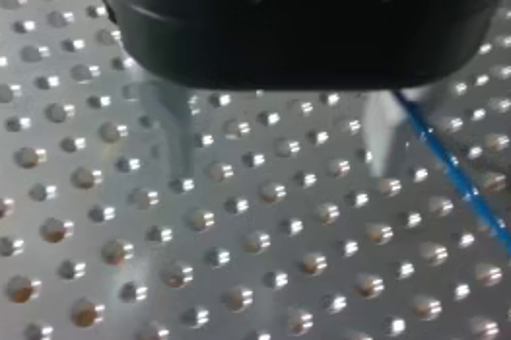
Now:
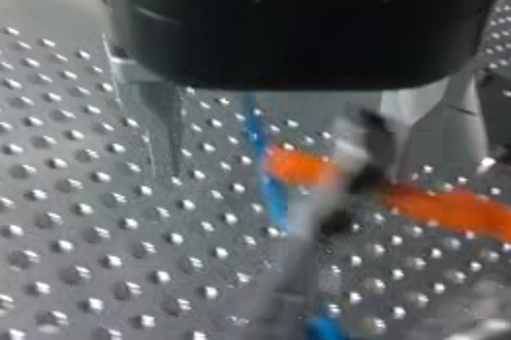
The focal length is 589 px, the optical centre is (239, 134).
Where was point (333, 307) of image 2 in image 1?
out of view
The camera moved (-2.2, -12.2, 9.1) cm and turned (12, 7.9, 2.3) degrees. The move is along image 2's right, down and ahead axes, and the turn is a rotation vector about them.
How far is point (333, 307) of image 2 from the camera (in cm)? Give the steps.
Same point in image 1: out of view, so can't triangulate
Estimated depth: about 24.4 cm
